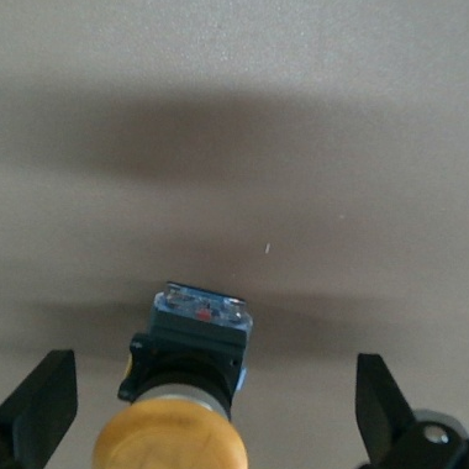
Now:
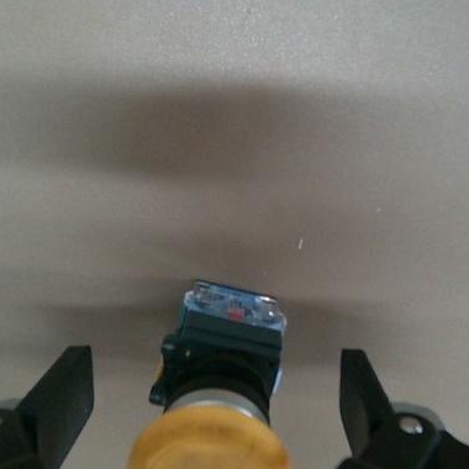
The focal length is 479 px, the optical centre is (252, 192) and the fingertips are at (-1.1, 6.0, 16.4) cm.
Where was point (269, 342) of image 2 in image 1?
[234, 341]
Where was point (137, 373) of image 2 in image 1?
[110, 371]
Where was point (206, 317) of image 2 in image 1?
[175, 318]
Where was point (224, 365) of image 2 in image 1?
[188, 362]
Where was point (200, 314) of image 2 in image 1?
[169, 314]
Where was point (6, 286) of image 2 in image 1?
out of view
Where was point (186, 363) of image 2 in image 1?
[154, 360]
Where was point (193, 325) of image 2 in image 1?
[161, 324]
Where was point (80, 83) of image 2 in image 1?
[57, 91]
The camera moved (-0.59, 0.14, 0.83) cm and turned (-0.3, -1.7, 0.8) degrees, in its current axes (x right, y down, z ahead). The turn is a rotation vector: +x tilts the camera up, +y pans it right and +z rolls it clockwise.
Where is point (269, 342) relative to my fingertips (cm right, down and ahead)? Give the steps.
In image 1: (234, 341)
Lens distortion: small
Without the rotation = (234, 341) rotated by (0.3, 1.7, -0.8) degrees = (250, 338)
Shift in x = 250 - 269 = -19 px
Pixels from centre = 250 - 252 = -2 px
Depth = (focal length * move right - pixels from centre * move ahead) / shift = (479 * (-0.59) - (-2) * 0.83) / (-19) = (-282.61 - (-1.66)) / (-19) = -280.95 / (-19) = 14.8 cm
Right of the camera = (x - centre x) * depth / focal length = (269 - 252) * 14.8 / 479 = 0.5 cm
Down from the camera = (y - centre y) * depth / focal length = (342 - 192) * 14.8 / 479 = 4.6 cm
Offset = (right, down, depth) - fingertips = (0.5, 4.6, 14.8) - (-1.1, 6.0, 16.4) = (1.6, -1.4, -1.6) cm
Between the fingers? maybe
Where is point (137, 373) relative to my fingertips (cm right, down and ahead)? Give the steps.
In image 1: (110, 371)
Lens distortion: small
Without the rotation = (110, 371) rotated by (0.3, 1.7, -0.8) degrees = (128, 369)
Shift in x = 128 - 137 = -9 px, too small to triangulate
Estimated depth ~ 18.7 cm
Right of the camera = (x - centre x) * depth / focal length = (137 - 252) * 18.7 / 479 = -4.5 cm
Down from the camera = (y - centre y) * depth / focal length = (373 - 192) * 18.7 / 479 = 7.1 cm
Offset = (right, down, depth) - fingertips = (-4.5, 7.1, 18.7) - (-1.1, 6.0, 16.4) = (-3.4, 1.1, 2.3) cm
Between the fingers? no
